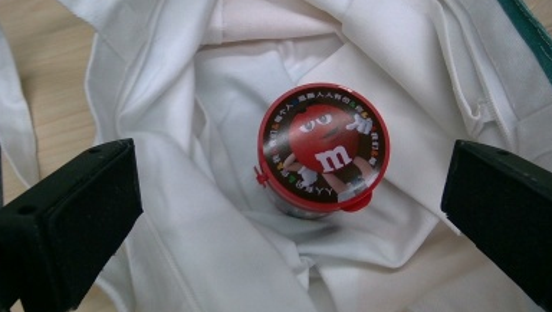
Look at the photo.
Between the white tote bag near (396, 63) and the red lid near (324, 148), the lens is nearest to the red lid.
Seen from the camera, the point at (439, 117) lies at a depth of 21 centimetres.
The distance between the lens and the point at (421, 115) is 23 centimetres.
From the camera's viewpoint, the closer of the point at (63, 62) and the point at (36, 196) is the point at (36, 196).
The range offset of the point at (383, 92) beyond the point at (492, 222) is 16 centimetres.
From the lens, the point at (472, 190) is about 8 centimetres away.
